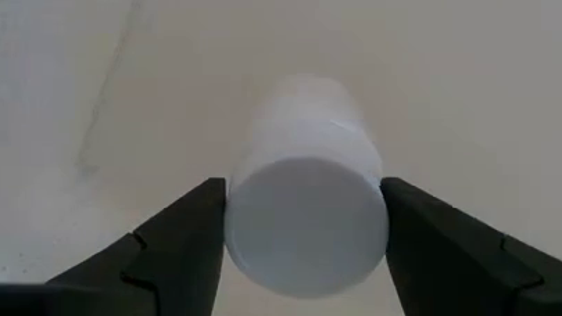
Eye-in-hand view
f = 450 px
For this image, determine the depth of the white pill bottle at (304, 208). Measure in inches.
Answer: about 3.7 inches
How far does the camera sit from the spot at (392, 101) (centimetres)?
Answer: about 18.1 centimetres
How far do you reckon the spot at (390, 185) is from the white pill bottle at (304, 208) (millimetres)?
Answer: about 24 millimetres
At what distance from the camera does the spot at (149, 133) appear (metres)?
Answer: about 0.192 metres
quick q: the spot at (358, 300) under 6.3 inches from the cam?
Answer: no
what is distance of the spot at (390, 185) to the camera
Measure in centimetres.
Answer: about 10.5 centimetres
